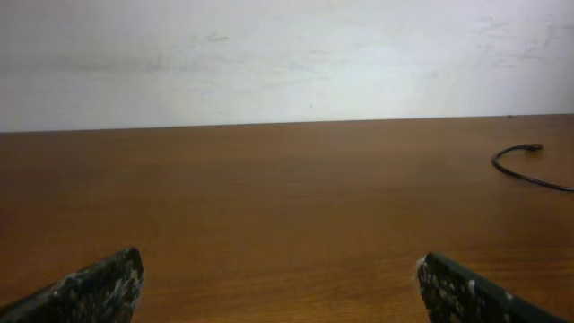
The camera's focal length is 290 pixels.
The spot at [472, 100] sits 0.65 metres from the camera.
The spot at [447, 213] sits 0.38 metres from the camera.
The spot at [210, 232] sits 0.34 metres from the camera.
